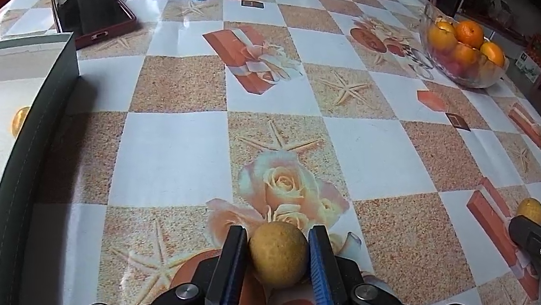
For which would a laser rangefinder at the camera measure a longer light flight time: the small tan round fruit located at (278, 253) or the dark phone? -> the dark phone
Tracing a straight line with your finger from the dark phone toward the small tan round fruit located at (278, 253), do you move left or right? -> right
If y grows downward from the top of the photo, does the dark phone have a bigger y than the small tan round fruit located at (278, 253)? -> no
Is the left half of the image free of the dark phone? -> no
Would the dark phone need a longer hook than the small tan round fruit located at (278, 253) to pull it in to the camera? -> yes
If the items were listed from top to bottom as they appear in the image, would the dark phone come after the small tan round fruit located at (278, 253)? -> no
